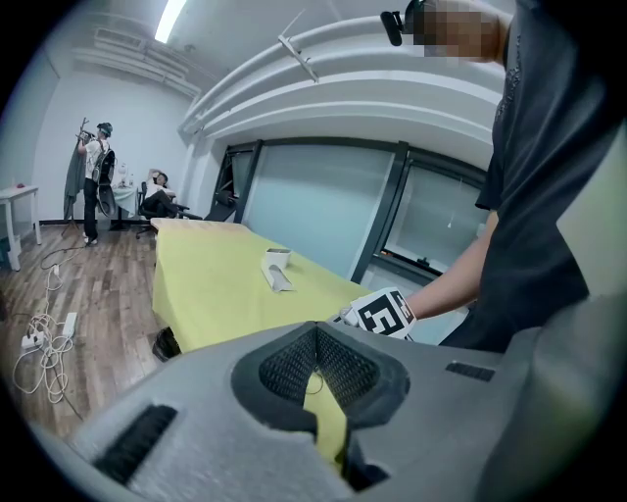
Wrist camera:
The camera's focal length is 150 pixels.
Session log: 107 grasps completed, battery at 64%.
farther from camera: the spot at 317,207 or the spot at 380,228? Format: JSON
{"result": "spot at 317,207"}

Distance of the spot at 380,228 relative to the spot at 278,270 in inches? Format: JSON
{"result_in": 29.9}

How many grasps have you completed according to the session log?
107 grasps.

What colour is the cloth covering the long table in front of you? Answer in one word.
Yellow

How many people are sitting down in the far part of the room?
One person.

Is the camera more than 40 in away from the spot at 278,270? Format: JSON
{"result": false}

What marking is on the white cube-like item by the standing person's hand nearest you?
It has a black-and-white square pattern like a fiducial marker.

